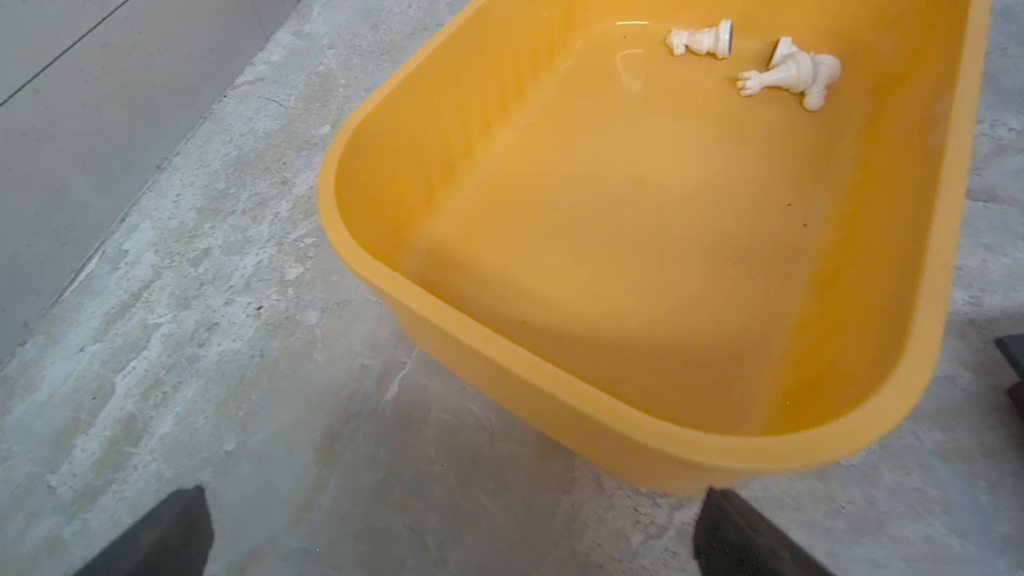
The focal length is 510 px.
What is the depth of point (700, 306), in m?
0.18
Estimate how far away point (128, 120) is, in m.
0.33
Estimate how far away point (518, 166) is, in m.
0.23
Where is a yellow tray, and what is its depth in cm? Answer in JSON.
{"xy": [616, 430], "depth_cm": 10.4}
